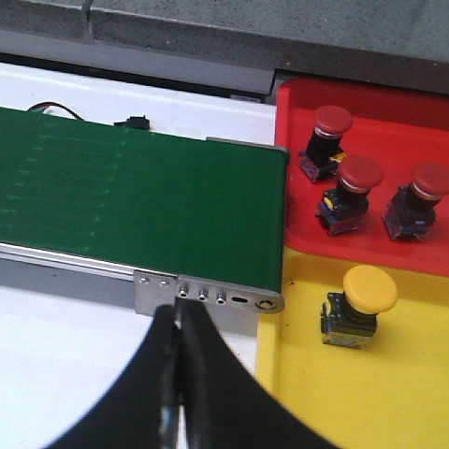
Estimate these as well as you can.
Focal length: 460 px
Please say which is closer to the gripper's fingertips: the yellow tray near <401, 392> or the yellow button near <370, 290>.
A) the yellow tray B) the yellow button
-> B
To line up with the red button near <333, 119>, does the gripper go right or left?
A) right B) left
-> A
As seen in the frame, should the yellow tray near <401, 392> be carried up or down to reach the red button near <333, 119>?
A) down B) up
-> B
